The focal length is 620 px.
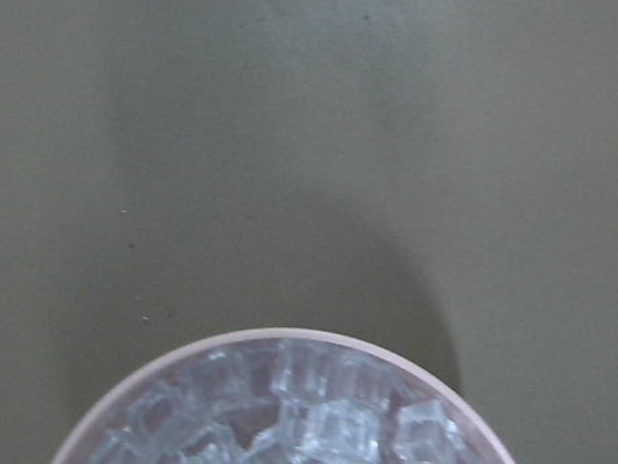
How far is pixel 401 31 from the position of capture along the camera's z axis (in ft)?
1.06

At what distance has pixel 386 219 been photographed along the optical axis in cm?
32.5

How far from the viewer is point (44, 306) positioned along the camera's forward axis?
1.107 ft

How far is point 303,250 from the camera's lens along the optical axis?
32.8 centimetres

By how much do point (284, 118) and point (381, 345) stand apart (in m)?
0.13

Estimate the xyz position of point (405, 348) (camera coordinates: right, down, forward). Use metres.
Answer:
(0.051, 0.061, 0.325)

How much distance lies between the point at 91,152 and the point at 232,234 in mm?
86

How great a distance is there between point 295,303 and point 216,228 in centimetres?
5.8

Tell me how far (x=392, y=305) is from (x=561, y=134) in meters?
0.13

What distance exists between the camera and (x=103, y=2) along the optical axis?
33.3 cm

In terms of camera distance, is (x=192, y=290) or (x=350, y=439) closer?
(x=350, y=439)

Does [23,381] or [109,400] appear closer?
[109,400]

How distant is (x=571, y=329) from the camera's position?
1.048 ft

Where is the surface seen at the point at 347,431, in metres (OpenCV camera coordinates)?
(0.017, 0.086, 0.269)

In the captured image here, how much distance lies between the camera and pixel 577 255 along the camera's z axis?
0.32 meters

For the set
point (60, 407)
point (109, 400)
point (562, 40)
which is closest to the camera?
point (109, 400)

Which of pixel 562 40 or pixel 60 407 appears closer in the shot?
pixel 562 40

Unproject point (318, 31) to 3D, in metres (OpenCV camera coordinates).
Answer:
(0.005, -0.106, 0.326)

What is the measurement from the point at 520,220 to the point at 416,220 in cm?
5.5

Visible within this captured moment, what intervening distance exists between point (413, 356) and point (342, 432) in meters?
0.07

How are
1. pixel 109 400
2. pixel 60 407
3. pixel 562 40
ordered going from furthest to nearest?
1. pixel 60 407
2. pixel 562 40
3. pixel 109 400

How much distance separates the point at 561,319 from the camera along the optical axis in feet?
1.05

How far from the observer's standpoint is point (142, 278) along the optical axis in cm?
33.4
